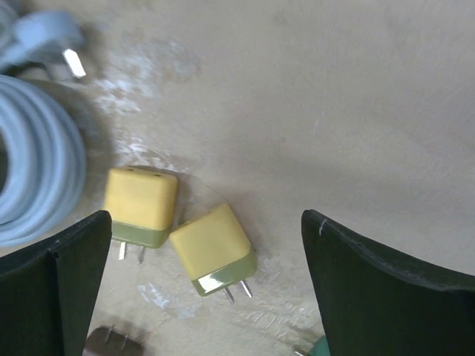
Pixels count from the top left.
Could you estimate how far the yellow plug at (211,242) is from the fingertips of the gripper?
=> Approximately 0.048 meters.
